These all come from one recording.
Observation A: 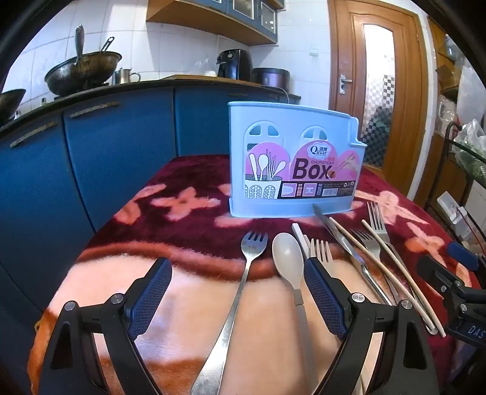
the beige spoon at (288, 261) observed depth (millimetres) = 157
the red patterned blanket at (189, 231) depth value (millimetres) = 203
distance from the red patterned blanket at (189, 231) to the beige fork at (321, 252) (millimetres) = 141
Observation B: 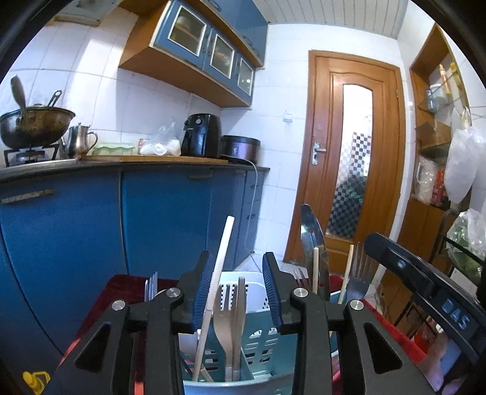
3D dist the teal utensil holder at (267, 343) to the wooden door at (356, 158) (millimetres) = 1474
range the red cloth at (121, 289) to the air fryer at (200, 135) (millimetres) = 926
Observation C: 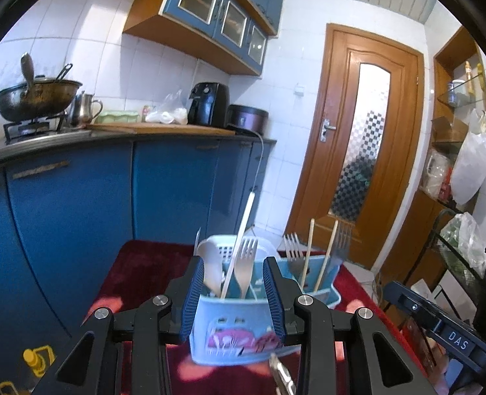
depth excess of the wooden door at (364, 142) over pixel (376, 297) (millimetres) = 189
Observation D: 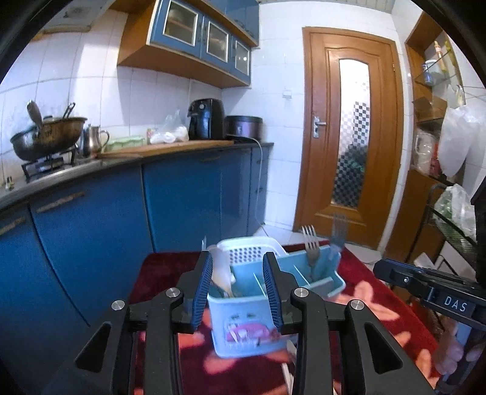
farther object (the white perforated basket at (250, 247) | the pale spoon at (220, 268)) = white perforated basket
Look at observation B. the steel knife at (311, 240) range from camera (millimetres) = 162
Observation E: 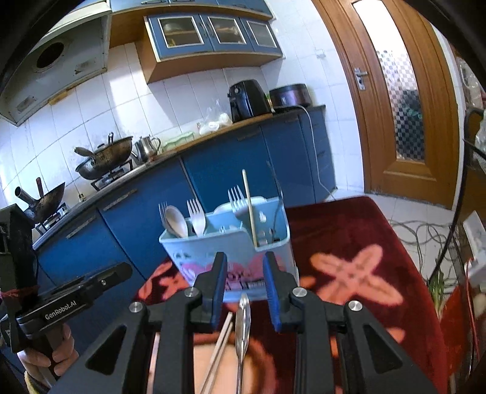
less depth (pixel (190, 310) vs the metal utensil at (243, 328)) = pixel (190, 310)
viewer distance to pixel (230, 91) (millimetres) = 1068
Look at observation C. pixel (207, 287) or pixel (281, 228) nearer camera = pixel (207, 287)
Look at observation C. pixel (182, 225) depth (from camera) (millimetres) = 859
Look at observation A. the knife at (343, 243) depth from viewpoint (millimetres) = 174
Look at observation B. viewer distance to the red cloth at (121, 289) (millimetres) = 297
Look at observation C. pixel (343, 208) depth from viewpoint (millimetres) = 1478
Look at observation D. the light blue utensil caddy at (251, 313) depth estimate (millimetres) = 180
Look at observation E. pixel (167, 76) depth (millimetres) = 941
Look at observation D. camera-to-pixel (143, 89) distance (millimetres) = 874
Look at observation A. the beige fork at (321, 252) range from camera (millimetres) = 166
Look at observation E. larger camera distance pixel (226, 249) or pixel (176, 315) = pixel (226, 249)
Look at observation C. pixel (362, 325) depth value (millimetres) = 55
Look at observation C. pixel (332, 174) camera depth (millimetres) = 1451
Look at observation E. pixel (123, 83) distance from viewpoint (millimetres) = 802
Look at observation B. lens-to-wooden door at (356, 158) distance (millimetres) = 1219
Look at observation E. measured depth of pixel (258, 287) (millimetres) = 271
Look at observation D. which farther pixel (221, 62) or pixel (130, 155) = pixel (221, 62)
